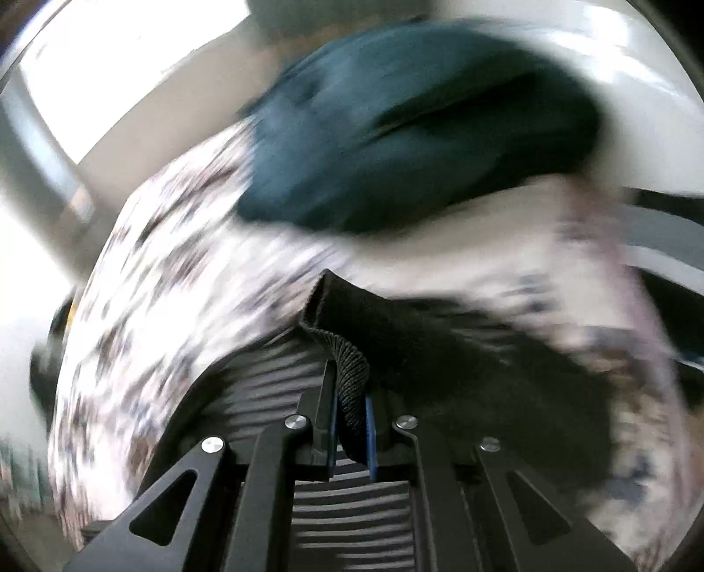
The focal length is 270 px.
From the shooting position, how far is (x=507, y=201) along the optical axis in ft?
0.925

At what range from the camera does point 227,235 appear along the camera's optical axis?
376 millimetres

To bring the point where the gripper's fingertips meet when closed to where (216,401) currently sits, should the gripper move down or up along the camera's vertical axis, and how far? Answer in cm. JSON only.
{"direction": "down", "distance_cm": 6.6}

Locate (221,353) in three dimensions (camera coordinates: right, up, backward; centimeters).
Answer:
(-14.8, -6.2, -27.5)

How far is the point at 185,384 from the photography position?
0.267 meters

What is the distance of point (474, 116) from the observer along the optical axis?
8.50 inches

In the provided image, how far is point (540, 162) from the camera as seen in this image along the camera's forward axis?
25.6 cm

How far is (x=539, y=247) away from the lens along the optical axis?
24.1 cm

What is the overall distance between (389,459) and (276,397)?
0.177 metres

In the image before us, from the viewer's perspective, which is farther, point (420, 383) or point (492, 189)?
point (492, 189)

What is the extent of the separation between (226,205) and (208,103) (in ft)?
3.554

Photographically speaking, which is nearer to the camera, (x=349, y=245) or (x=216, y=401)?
(x=216, y=401)

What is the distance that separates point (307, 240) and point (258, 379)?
6.92 inches

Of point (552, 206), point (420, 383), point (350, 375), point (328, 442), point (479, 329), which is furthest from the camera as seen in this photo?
point (552, 206)

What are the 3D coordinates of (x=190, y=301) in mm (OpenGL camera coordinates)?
(-230, -3, -333)

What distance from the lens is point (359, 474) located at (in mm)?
164

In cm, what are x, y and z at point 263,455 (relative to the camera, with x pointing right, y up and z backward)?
(-2.4, -4.2, -6.0)

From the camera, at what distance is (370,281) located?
10.72 inches

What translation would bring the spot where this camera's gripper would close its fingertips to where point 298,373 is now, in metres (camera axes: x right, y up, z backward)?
(-0.049, -0.029, -0.100)

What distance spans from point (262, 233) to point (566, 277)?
382 mm

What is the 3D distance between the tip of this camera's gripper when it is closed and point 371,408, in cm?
4.5

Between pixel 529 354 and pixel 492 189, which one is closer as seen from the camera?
pixel 529 354

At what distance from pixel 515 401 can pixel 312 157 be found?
1.021 ft

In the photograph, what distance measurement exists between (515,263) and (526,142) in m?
0.155

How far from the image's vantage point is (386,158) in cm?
23.5

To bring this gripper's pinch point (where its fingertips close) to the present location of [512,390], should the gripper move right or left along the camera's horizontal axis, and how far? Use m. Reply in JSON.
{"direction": "right", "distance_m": 0.118}

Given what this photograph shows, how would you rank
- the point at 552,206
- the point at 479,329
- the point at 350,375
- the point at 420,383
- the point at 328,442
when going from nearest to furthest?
the point at 328,442 < the point at 350,375 < the point at 420,383 < the point at 479,329 < the point at 552,206
